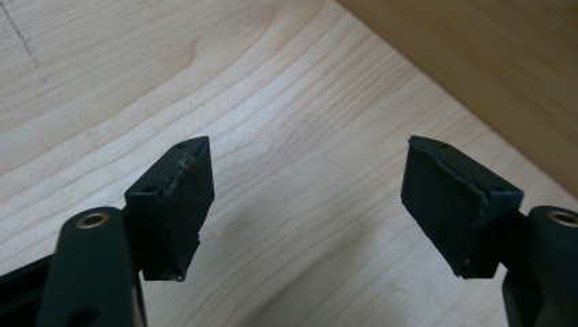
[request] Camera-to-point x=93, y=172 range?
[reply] 4.7 in
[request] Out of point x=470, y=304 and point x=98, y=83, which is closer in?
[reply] point x=470, y=304
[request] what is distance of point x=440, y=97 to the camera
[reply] 5.7 in
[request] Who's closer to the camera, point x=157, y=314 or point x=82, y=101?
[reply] point x=157, y=314
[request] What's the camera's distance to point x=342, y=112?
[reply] 5.4 in
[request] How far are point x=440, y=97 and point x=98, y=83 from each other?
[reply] 6.4 in
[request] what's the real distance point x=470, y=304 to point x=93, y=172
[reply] 6.1 in
